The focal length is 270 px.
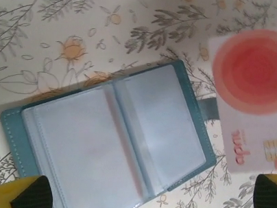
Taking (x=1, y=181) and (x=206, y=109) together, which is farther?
(x=206, y=109)

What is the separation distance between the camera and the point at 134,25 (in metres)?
0.24

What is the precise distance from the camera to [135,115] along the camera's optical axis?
0.22 m

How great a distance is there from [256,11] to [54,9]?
0.796 ft

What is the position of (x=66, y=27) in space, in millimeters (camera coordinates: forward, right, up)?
(208, -57, 60)

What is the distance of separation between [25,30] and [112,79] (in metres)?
0.07

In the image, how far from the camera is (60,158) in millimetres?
188

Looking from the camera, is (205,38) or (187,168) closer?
(187,168)

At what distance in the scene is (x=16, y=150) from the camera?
0.580ft

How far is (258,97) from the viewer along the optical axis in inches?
6.21

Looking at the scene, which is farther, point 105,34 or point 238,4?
point 238,4

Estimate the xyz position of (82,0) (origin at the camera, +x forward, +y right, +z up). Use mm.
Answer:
(216, -46, 85)

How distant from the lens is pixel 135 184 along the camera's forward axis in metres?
0.21

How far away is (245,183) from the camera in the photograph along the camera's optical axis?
277 mm

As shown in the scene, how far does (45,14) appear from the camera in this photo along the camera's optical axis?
202 millimetres

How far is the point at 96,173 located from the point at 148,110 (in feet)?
0.21

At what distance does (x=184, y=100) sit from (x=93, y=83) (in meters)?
0.08

